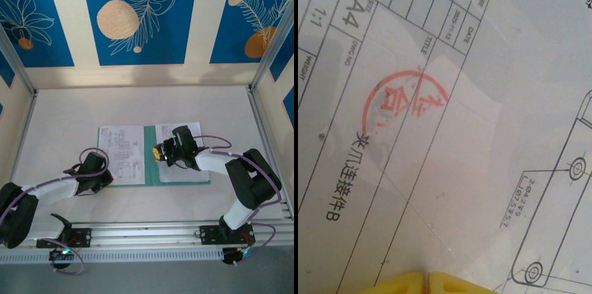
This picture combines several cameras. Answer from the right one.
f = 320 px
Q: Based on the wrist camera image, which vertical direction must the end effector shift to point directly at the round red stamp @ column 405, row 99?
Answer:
up
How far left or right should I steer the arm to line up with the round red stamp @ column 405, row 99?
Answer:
left 5 millimeters
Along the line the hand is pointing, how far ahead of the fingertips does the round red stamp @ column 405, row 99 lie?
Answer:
7 millimeters
